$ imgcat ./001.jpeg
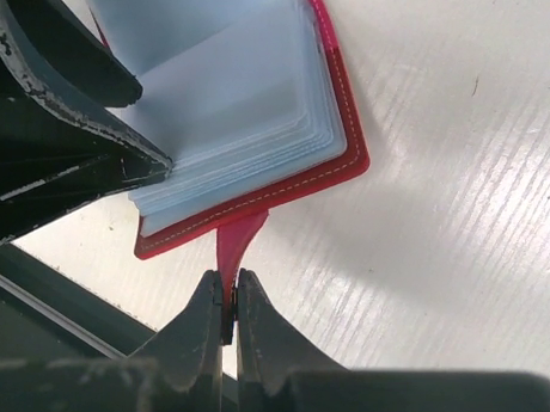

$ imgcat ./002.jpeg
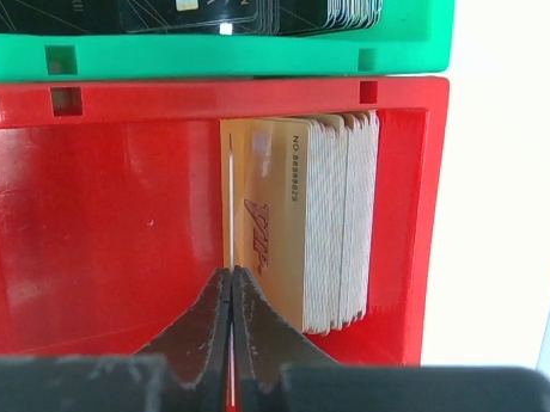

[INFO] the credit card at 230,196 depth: 218 mm
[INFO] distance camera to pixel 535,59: 295 mm
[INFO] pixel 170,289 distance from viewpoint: 218 mm
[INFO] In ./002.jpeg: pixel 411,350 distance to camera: 195 mm
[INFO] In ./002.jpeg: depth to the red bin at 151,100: 121 mm
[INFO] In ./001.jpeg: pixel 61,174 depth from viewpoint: 153 mm
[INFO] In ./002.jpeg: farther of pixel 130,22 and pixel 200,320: Pixel 130,22
